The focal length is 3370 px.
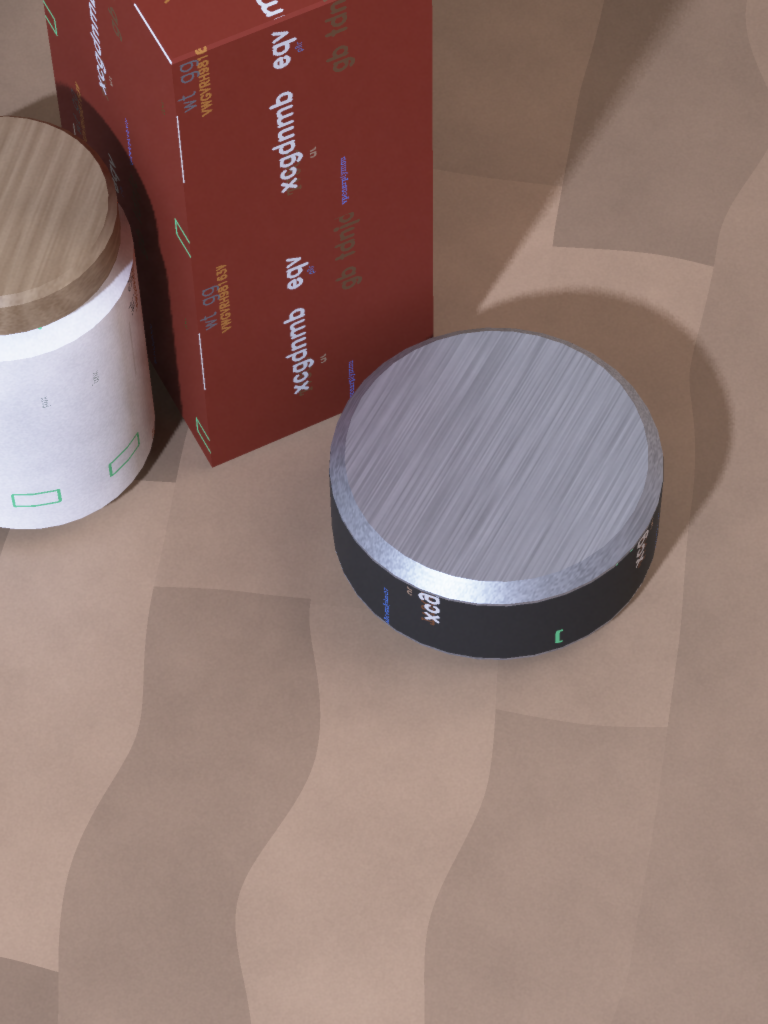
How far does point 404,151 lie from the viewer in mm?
826

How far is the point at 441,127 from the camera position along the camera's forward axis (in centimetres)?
95.9

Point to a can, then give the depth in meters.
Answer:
(495, 493), 0.848 meters

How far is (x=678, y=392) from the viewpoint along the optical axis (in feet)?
2.976

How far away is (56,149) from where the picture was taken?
827 millimetres

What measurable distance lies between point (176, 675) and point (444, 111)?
7.82 inches

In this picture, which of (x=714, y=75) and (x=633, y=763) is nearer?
(x=633, y=763)

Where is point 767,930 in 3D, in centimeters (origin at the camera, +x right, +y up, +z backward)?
(9.3, -10.2, -81.9)

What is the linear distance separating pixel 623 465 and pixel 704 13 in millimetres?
188

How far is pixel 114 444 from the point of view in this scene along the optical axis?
86.6 cm

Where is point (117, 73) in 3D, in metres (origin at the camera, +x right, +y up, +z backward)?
(-0.064, 0.106, -0.812)

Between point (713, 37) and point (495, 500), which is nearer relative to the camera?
point (495, 500)

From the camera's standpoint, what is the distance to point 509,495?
2.781 ft

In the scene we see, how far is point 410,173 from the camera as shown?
2.738 feet

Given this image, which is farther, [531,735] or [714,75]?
[714,75]

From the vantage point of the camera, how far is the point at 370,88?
0.800m

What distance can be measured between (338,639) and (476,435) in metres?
0.063
